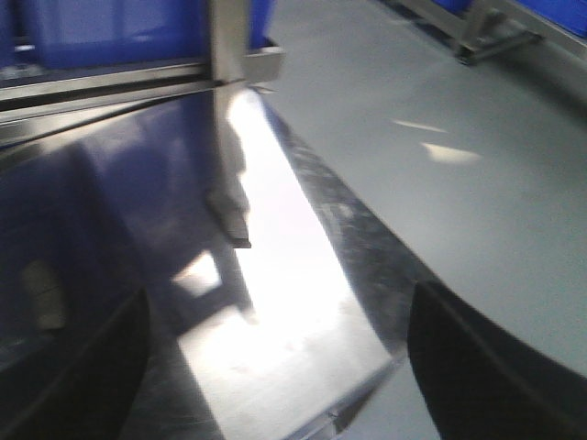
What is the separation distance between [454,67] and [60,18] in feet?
7.686

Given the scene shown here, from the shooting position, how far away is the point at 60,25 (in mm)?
690

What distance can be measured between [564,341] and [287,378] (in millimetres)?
1461

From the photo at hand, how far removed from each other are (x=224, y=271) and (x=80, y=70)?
0.496 metres

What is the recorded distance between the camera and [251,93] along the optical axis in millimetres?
686

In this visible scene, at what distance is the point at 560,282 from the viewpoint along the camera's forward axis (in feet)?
5.405

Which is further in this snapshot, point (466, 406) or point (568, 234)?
point (568, 234)

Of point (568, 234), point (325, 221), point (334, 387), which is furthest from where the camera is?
point (568, 234)

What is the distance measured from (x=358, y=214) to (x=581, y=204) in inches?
72.30

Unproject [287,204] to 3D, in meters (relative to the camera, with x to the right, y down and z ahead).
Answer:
(0.006, 0.006, 0.531)

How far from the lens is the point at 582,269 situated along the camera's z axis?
5.579 feet

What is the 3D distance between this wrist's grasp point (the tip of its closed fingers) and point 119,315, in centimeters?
4.2

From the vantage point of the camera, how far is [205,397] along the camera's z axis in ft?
1.206

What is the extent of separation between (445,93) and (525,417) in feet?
8.324

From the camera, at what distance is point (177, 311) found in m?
0.418

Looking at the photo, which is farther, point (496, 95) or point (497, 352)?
point (496, 95)

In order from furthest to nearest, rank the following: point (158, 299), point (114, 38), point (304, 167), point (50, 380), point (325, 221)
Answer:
point (114, 38)
point (304, 167)
point (325, 221)
point (158, 299)
point (50, 380)

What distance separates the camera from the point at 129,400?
10.4 cm

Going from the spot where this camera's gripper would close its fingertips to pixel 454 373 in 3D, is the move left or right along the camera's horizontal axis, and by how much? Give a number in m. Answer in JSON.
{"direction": "right", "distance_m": 0.036}

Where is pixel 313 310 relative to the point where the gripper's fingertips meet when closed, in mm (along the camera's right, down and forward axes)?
(29, 77, 317)

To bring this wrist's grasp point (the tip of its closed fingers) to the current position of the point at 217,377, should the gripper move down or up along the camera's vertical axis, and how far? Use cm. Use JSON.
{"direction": "down", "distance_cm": 11.8}

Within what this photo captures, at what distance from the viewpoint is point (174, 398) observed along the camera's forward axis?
36.3 cm

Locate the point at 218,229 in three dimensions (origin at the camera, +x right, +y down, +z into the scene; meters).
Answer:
(-0.070, 0.033, 0.495)

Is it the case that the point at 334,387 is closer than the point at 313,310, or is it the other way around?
the point at 334,387

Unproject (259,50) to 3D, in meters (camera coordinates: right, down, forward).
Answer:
(-0.037, -0.233, 0.708)

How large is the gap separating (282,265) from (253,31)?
1.290 feet

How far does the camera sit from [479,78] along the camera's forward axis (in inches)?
99.92
